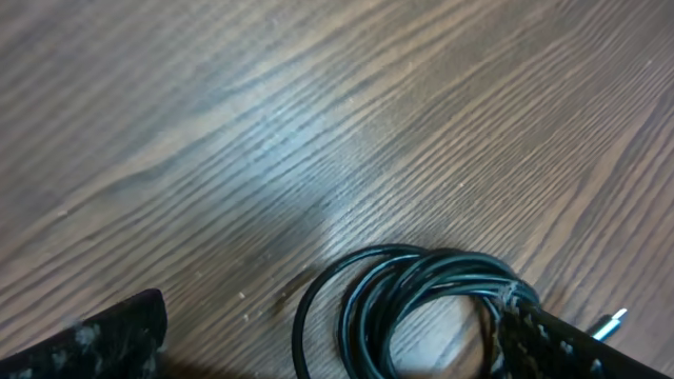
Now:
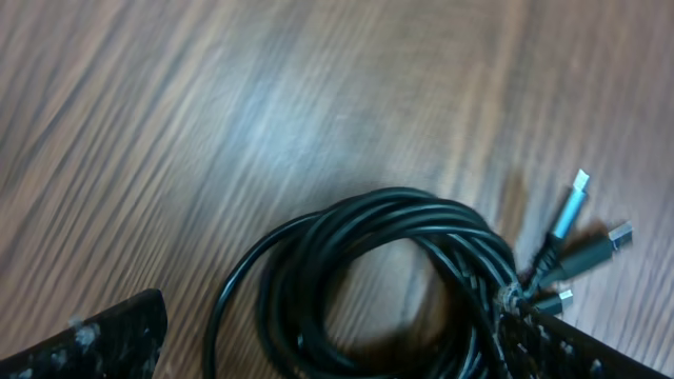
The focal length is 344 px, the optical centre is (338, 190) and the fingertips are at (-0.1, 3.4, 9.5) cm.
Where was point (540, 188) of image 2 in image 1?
[575, 307]
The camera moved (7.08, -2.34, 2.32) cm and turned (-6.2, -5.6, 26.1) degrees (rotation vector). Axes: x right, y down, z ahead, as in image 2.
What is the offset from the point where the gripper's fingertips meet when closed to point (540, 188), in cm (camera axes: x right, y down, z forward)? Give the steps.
In image 1: (575, 307)
Lens distortion: small
With the camera's turn undone = (575, 307) rotated by (6.2, 5.6, -26.1) degrees = (645, 146)
Shift in x = 645 − 540 = 105 px
Pixels from centre = 645 − 338 = 307 px
Depth = (focal length × move right − pixels from centre × move ahead) / shift = (344 × 7.08 − 307 × 2.32) / 105 = (2435.52 − 712.24) / 105 = 1723.28 / 105 = 16.4 cm
Right of the camera = (x − centre x) × depth / focal length = (540 − 338) × 16.4 / 344 = 9.6 cm
Down from the camera = (y − centre y) × depth / focal length = (188 − 190) × 16.4 / 344 = -0.1 cm
Offset = (right, down, depth) − fingertips = (9.6, -0.1, 16.4) − (-0.1, 3.4, 9.5) = (9.7, -3.5, 6.9) cm
Would closing now pinch that exact spot? no
